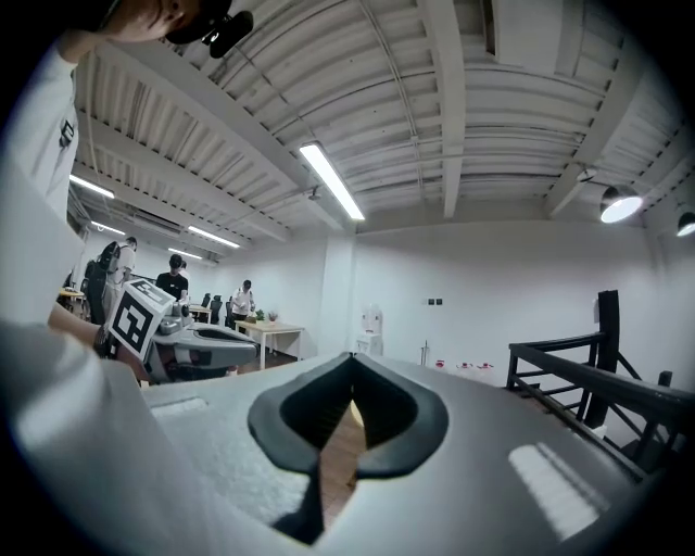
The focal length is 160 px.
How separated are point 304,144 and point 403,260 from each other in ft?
6.52

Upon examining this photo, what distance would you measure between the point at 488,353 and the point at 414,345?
3.360 feet

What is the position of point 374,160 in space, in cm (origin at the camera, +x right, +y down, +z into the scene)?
(25.2, -134.9, 167.4)

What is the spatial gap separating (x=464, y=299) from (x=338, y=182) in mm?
2118

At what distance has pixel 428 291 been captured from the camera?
222.9cm

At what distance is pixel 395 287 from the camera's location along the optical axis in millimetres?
2433

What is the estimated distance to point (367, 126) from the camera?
126.3 centimetres

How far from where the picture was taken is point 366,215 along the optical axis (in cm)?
282.6

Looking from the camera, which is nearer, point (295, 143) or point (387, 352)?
point (295, 143)

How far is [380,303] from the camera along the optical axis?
247.2 centimetres

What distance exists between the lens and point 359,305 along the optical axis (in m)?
2.60

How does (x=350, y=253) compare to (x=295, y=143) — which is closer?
(x=295, y=143)

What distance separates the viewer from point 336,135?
137.5 cm

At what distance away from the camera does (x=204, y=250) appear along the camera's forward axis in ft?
15.77

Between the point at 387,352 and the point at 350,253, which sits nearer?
the point at 387,352

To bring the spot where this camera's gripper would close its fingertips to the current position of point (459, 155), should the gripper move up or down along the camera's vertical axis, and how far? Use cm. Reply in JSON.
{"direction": "up", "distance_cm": 109.0}

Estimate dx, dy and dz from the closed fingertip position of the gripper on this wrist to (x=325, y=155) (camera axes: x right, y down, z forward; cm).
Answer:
(-20.4, -98.5, 99.3)

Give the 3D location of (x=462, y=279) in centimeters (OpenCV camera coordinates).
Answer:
(152.9, 5.3, 204.4)

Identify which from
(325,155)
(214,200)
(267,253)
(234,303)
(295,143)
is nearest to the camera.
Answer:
(325,155)

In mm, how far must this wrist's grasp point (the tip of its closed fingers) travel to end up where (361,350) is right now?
2283

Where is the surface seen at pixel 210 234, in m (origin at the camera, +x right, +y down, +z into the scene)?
(-2.960, -0.871, 2.733)

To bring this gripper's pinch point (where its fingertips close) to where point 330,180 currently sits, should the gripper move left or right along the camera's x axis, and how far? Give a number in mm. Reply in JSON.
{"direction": "left", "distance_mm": 192}

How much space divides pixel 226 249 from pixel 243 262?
4.820 ft

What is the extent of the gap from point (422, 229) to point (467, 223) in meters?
0.68

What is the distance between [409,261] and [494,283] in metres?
1.26

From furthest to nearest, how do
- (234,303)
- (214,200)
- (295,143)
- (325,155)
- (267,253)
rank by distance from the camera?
1. (267,253)
2. (234,303)
3. (214,200)
4. (295,143)
5. (325,155)

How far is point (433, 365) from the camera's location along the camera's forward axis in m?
1.97
